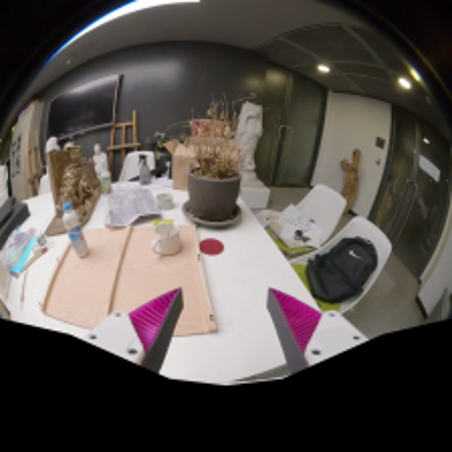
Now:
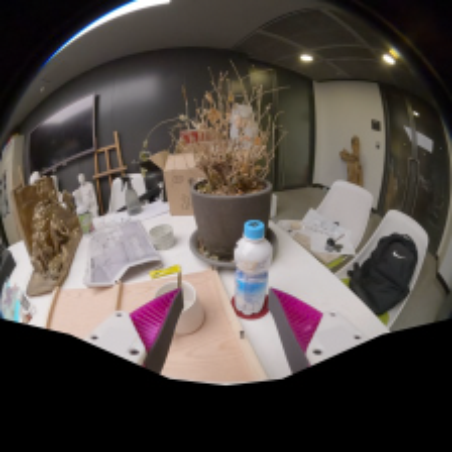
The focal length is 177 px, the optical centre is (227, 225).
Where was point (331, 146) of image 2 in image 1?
[334, 154]
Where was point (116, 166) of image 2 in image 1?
[130, 141]
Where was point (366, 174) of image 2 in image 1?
[361, 186]
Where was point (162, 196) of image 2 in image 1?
[168, 174]
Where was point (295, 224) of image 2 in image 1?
[274, 215]
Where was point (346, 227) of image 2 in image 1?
[319, 225]
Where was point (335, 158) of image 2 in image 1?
[336, 166]
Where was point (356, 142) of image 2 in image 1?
[357, 154]
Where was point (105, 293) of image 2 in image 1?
[120, 231]
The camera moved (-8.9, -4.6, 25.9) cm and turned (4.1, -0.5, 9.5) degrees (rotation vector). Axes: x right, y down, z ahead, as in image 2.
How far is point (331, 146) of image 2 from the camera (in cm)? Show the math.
Same point in image 1: (334, 154)
Lens distortion: too large to triangulate
Depth by eye ≈ 297.6 cm
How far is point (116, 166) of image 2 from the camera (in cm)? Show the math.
Same point in image 1: (130, 141)
Lens distortion: too large to triangulate
Depth by eye ≈ 195.7 cm
